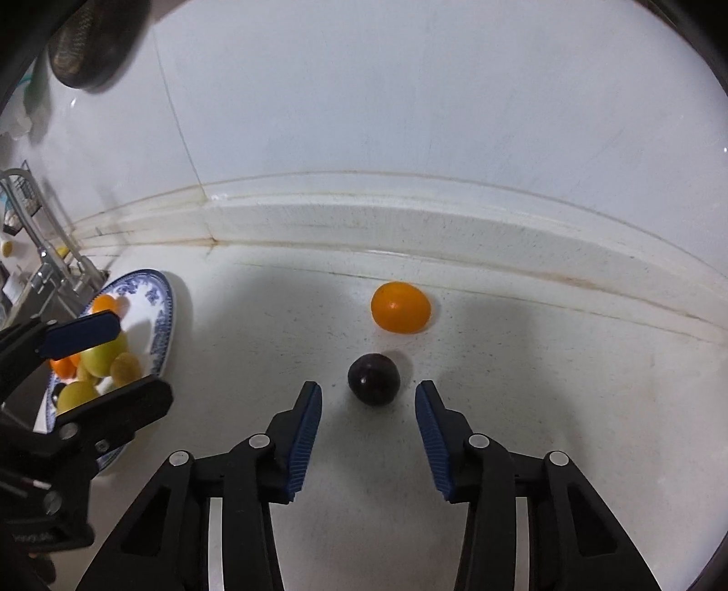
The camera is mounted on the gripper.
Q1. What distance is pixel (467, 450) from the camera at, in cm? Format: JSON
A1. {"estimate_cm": 7.3}

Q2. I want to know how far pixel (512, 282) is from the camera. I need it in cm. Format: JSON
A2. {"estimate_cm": 19.1}

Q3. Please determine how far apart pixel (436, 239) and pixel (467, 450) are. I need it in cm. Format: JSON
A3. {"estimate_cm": 15.7}

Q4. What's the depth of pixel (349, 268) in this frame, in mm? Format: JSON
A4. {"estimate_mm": 212}

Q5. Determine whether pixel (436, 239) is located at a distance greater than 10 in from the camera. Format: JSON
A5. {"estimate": false}

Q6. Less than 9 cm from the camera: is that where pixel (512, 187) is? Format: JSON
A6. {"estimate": false}

